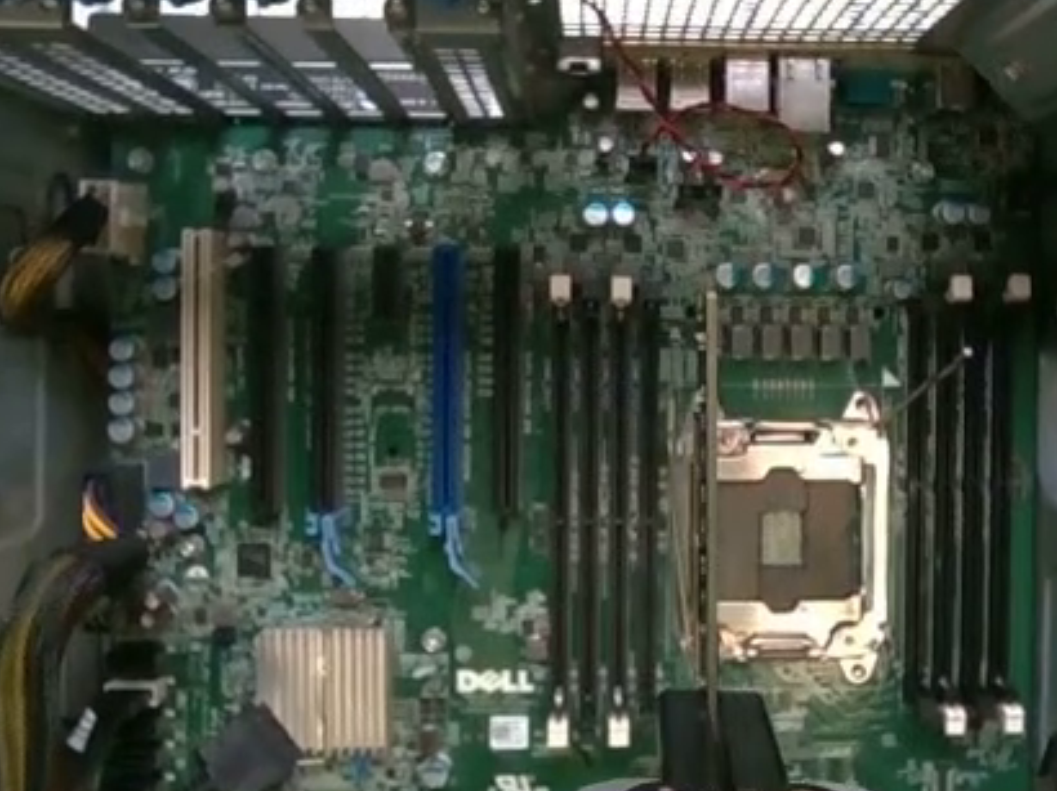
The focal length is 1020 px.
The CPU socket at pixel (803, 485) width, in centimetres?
~6.2 centimetres
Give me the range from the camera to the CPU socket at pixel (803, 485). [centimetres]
~35.5 centimetres
